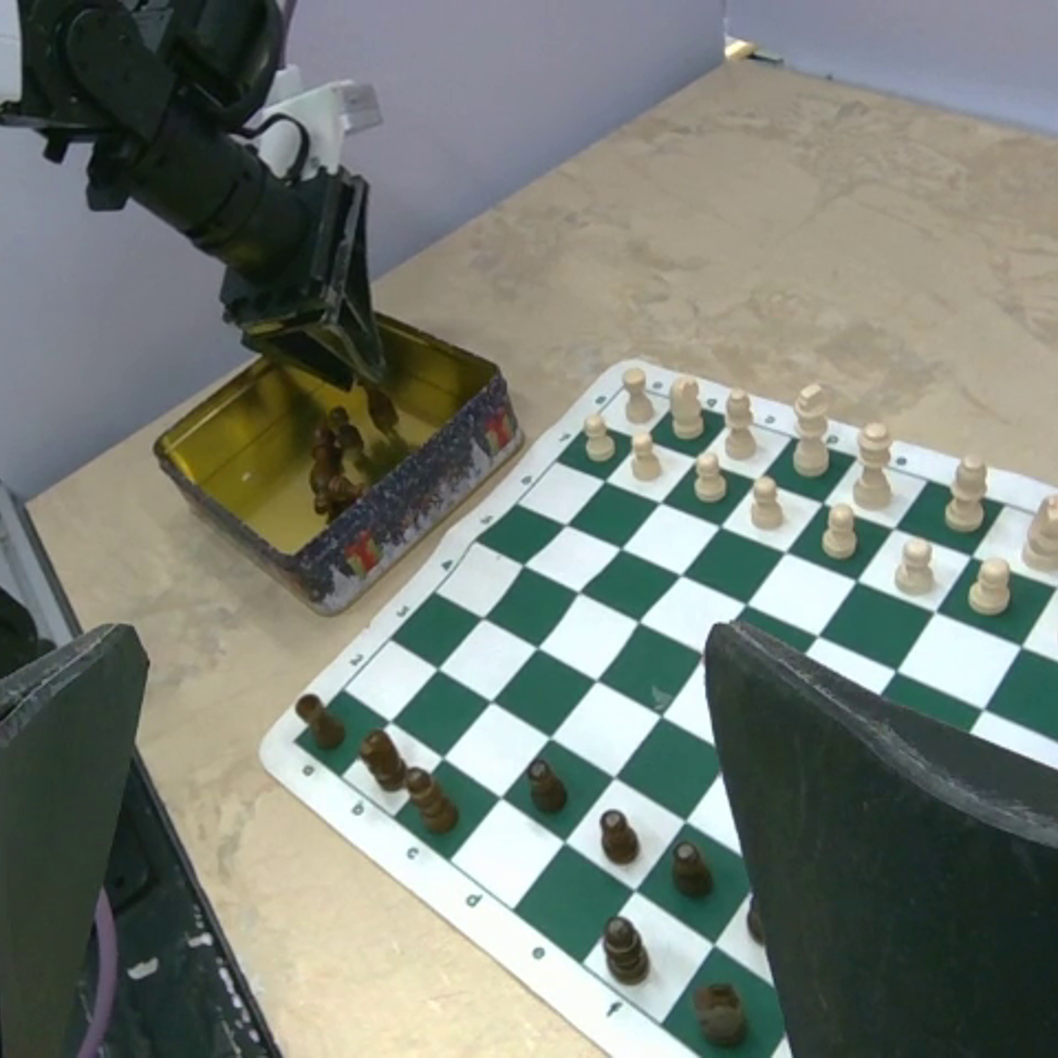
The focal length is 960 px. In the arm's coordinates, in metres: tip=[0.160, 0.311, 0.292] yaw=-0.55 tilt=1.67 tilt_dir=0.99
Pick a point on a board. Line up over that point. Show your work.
Board: pixel (521, 660)
Where the gripper would land: below the image
Error right in the image ≈ -0.035 m
Error up in the image ≈ 0.203 m
Image right, in the arm's axes = (cos(yaw), sin(yaw)) = (cos(-0.55), sin(-0.55)) = (0.853, -0.523)
Image up, in the arm's axes = (-sin(yaw), cos(yaw)) = (0.523, 0.853)
Move = error right · image right + error up · image up = -0.035 · (0.853, -0.523) + 0.203 · (0.523, 0.853) = (0.076, 0.191) m
Target = tip + move = (0.160, 0.311) + (0.076, 0.191) = (0.236, 0.502) m
Length of the move = √(0.076² + 0.191²) = 0.206 m
Lined up already (within 0.02 m)? 0.206 ≥ 0.02, so no
